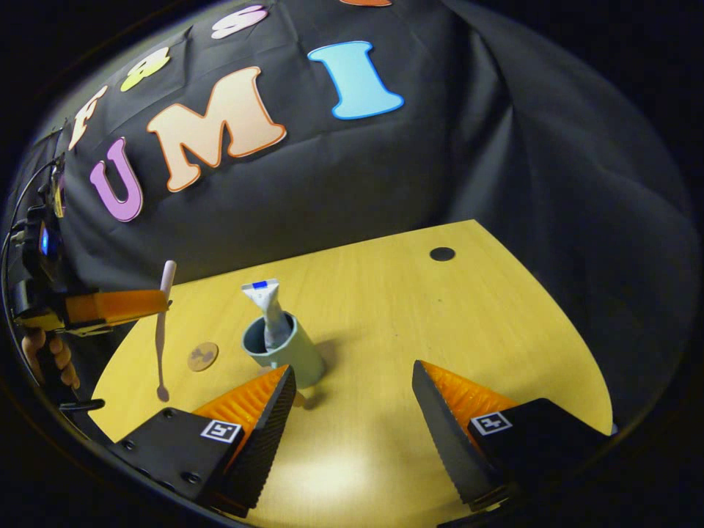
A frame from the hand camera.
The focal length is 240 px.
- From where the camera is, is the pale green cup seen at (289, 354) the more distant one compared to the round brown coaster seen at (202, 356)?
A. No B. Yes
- A
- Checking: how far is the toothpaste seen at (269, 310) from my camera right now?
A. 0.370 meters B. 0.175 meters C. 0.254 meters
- C
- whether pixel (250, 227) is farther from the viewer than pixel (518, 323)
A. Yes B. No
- A
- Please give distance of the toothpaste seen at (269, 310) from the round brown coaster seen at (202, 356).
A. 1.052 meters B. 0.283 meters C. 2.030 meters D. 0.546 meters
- B
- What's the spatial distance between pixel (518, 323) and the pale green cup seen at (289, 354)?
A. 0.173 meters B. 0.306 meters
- B
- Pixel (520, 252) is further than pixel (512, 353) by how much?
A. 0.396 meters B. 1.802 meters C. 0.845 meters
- A
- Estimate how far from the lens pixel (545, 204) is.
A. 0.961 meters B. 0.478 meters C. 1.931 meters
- B
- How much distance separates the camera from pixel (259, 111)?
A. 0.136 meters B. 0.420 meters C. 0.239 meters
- B
